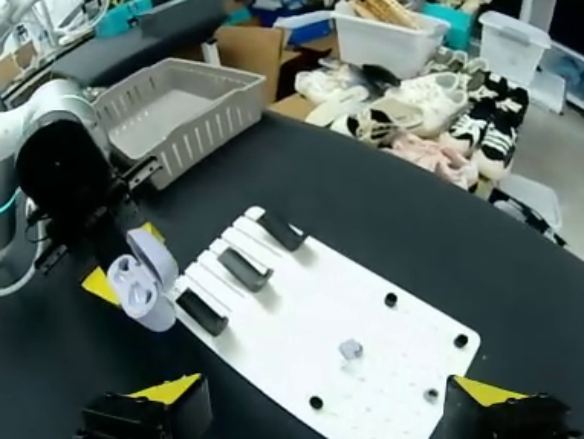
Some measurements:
What's the depth of pixel <445, 94> in this frame? about 85.8cm
What's the as-the-crow-flies distance from pixel <356, 110> to pixel <94, 228>? about 79.3cm
Give me the range from the camera to pixel <94, 228>. about 22.3cm
